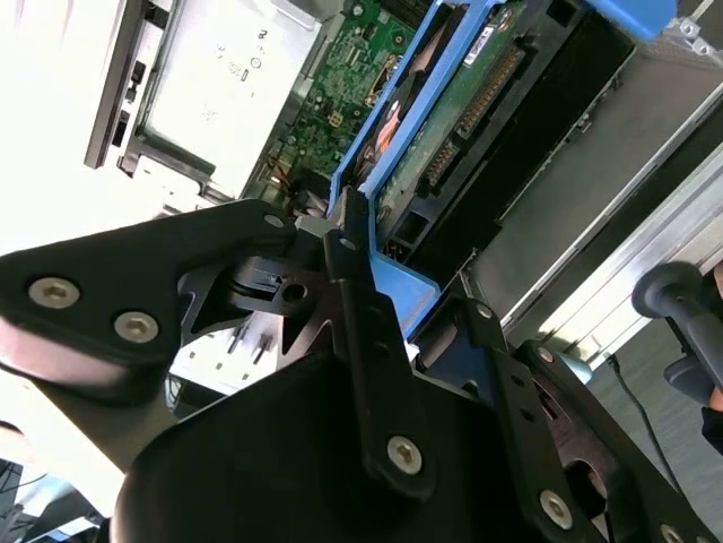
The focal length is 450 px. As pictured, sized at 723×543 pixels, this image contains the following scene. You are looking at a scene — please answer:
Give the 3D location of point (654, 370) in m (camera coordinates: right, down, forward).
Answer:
(1.189, 0.410, 1.787)

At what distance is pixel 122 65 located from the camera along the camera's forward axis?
0.269 metres

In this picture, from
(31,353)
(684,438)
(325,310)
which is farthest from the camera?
(684,438)

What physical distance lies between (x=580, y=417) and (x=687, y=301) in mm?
533

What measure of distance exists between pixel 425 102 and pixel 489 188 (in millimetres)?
35

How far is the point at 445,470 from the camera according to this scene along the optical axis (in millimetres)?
73

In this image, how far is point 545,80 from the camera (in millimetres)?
117

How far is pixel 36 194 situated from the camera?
494 mm

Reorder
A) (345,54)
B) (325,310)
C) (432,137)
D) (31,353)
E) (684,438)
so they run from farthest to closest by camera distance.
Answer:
(684,438)
(345,54)
(432,137)
(325,310)
(31,353)

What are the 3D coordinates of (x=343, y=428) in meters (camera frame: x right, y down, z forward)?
(-0.003, 0.025, 0.070)

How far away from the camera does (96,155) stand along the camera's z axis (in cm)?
29.6

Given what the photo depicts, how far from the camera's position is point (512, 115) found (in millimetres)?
122

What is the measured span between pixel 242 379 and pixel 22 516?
221.9 cm

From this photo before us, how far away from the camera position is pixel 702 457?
6.732ft

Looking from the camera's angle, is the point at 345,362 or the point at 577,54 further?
the point at 577,54

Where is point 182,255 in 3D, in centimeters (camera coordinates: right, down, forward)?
(-3.4, -0.3, 8.5)

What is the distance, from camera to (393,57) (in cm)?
40.1

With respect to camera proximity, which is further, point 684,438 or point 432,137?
point 684,438

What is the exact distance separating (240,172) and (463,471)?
283 millimetres

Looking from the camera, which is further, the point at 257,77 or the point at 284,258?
the point at 257,77

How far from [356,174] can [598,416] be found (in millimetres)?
140

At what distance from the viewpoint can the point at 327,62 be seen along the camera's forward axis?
40.9cm

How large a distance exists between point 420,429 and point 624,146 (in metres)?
0.367
